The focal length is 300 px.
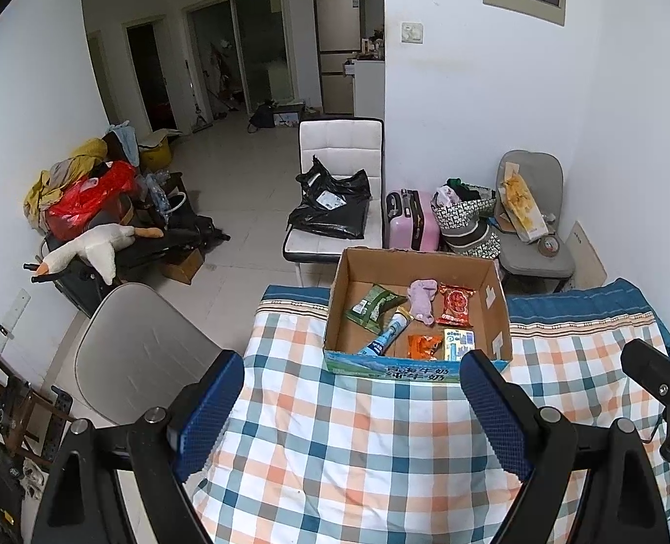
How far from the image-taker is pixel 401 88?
41.75 inches

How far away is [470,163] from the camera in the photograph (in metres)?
1.233

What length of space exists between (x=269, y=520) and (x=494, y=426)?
472mm

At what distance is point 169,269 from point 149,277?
0.238m

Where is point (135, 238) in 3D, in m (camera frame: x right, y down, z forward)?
(-1.083, -0.174, 1.362)

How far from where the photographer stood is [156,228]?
4.898ft

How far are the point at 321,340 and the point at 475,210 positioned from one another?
0.903m

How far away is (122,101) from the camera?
233.5 centimetres

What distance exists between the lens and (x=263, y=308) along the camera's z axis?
26.61 inches

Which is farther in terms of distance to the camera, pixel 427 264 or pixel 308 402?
pixel 427 264

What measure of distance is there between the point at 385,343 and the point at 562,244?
1157mm

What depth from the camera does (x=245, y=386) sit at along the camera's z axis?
551 millimetres

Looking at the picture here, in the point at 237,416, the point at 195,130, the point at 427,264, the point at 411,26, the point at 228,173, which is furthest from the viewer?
the point at 195,130

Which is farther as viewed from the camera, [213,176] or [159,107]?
[159,107]

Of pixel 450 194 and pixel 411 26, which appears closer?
pixel 411 26

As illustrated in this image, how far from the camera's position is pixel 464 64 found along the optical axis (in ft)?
3.011

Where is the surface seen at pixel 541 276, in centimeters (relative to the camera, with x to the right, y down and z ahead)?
(88.5, 2.5, 107.4)

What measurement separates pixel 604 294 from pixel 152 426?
930 millimetres

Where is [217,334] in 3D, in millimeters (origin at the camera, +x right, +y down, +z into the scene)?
(-615, 327, 1466)

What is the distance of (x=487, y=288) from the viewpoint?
592 mm

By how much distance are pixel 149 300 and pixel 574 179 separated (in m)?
1.745

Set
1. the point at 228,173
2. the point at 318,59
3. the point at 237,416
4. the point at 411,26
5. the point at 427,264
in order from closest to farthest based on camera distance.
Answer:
the point at 237,416 → the point at 427,264 → the point at 411,26 → the point at 228,173 → the point at 318,59

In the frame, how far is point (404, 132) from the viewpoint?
1209mm
